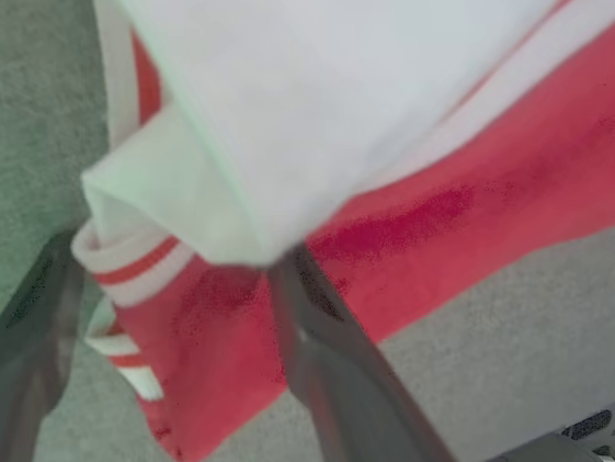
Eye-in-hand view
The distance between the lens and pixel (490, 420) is 18cm.
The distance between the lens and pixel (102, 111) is 8cm.
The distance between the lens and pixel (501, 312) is 16cm.
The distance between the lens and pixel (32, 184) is 8cm.
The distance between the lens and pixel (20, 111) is 8cm.
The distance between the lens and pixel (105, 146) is 9cm.
